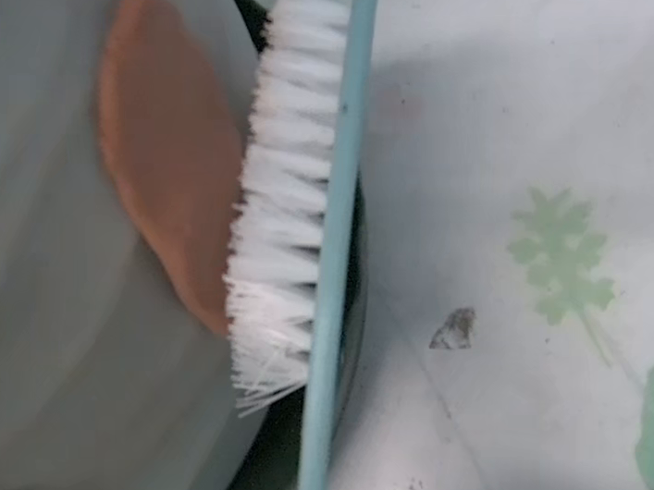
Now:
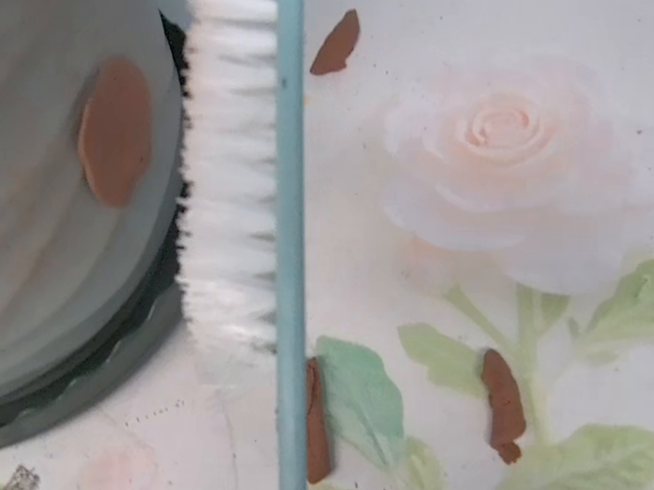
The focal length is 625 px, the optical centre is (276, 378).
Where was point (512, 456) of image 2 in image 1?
out of view
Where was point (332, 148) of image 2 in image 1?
[635, 38]
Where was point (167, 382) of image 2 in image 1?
[392, 449]
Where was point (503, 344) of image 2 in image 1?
out of view
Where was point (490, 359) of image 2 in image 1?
out of view
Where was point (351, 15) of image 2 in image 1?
out of view
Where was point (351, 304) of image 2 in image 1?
out of view
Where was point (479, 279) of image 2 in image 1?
out of view
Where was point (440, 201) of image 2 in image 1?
out of view
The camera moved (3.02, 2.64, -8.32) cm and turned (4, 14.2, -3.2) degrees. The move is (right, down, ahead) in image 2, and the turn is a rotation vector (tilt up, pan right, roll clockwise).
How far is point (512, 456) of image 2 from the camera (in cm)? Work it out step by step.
Same point in image 1: out of view, so can't triangulate
Estimated depth ≈ 21.2 cm
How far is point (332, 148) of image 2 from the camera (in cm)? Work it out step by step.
Same point in image 1: (635, 38)
Lens distortion: small, but non-square pixels can throw off triangulation
Estimated depth ≈ 27.0 cm
